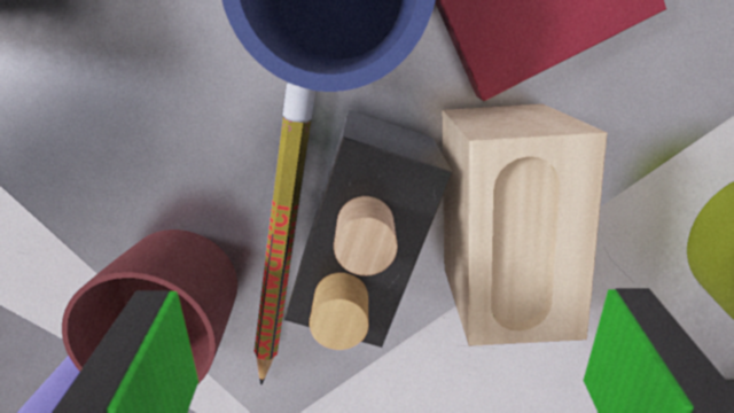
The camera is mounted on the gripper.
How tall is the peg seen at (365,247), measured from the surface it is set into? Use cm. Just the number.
2
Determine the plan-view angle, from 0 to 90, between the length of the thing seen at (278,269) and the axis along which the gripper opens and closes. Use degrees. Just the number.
79
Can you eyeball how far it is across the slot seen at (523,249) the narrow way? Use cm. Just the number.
2
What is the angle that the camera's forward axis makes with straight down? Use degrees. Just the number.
20
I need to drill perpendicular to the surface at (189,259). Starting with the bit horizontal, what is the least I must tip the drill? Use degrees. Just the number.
3
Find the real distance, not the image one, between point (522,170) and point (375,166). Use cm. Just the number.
4
